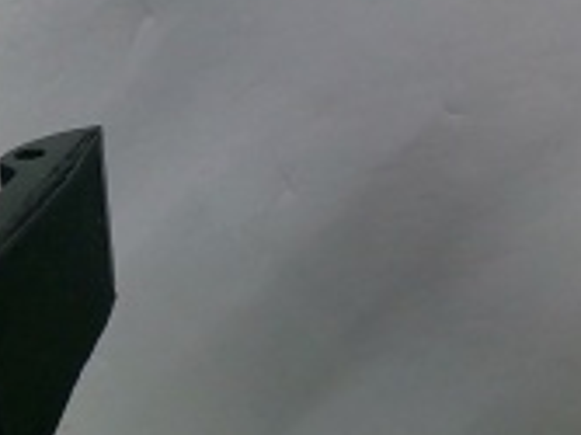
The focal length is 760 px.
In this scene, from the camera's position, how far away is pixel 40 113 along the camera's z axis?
159mm

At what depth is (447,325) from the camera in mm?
166

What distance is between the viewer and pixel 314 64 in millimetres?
150

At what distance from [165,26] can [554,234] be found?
0.298 feet

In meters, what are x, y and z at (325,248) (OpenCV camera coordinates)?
(0.007, 0.006, 0.163)

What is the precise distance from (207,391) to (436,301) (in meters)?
0.056

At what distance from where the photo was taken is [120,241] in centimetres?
16.7

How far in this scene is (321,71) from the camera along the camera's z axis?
0.150 m

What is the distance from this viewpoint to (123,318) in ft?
0.567

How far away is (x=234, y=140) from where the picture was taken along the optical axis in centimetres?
15.7

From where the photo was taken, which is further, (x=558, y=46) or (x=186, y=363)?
(x=186, y=363)

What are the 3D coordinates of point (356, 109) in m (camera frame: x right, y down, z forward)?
(0.013, -0.022, 0.152)

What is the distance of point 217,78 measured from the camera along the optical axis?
15.2 cm

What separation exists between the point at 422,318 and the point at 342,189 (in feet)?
0.111

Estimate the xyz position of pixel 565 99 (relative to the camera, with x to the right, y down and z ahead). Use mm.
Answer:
(55, -24, 148)

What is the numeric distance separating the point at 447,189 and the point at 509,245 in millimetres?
18

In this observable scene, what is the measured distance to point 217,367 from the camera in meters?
0.174

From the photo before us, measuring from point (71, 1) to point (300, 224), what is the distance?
66mm

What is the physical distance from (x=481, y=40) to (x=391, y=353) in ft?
0.231
